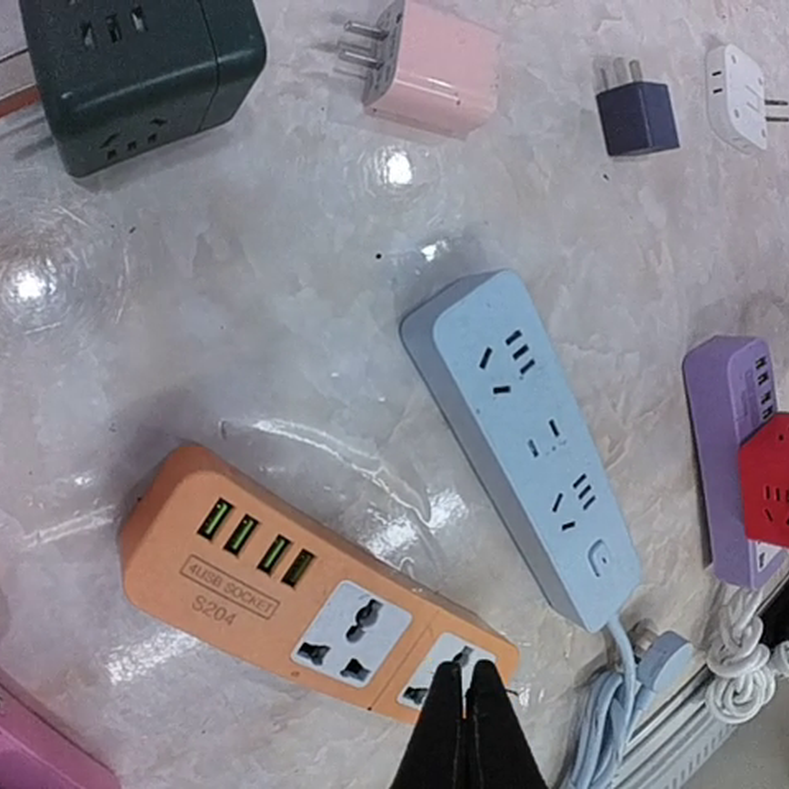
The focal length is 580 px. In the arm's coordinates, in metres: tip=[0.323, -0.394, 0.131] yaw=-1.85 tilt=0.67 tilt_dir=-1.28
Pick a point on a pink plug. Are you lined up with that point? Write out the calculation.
Pink plug: pixel (431, 61)
Going straight down, the gripper lands at: (298, 537)
Gap right in the picture ≈ 0.050 m
Gap up in the picture ≈ 0.155 m
Picture right, in the arm's axes = (cos(yaw), sin(yaw)) = (cos(-1.85), sin(-1.85)) = (-0.276, -0.961)
Picture up, in the arm's axes = (-sin(yaw), cos(yaw)) = (0.961, -0.276)
Move = gap right × picture right + gap up × picture up = 0.050 × (-0.276, -0.961) + 0.155 × (0.961, -0.276) = (0.135, -0.091) m
New position = tip + move = (0.323, -0.394) + (0.135, -0.091) = (0.458, -0.485) m
Length of the move = √(0.135² + (-0.091)²) = 0.163 m
Lined up (within 0.02 m)? 0.163 ≥ 0.02, so no
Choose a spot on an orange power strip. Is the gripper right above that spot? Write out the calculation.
Orange power strip: pixel (227, 562)
Going straight down, the gripper lands at: (298, 537)
Gap right in the picture ≈ -0.024 m
Gap up in the picture ≈ -0.005 m
Picture right, in the arm's axes = (cos(yaw), sin(yaw)) = (cos(-1.85), sin(-1.85)) = (-0.276, -0.961)
Picture up, in the arm's axes = (-sin(yaw), cos(yaw)) = (0.961, -0.276)
Move = gap right × picture right + gap up × picture up = -0.024 × (-0.276, -0.961) + (-0.005) × (0.961, -0.276) = (0.002, 0.024) m
New position = tip + move = (0.323, -0.394) + (0.002, 0.024) = (0.325, -0.370) m
Length of the move = √(0.002² + 0.024²) = 0.024 m
Lined up (within 0.02 m)? 0.024 ≥ 0.02, so no
